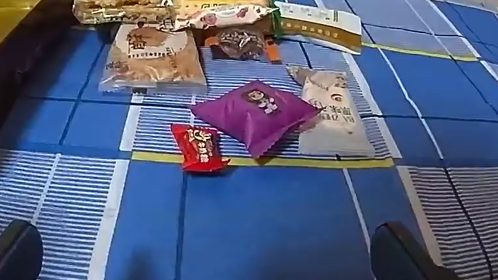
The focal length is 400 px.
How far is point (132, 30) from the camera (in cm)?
30.5
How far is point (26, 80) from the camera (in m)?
0.28
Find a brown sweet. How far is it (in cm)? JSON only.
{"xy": [240, 42], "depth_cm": 30.9}
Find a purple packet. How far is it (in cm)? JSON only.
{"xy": [254, 111], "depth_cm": 22.7}
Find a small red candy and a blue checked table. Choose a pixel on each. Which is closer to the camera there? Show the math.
Small red candy: pixel (201, 148), depth: about 22.0 cm
Blue checked table: pixel (279, 236), depth: about 19.2 cm
Comparison: 19.2 < 22.0
Answer: blue checked table
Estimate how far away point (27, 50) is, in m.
0.27
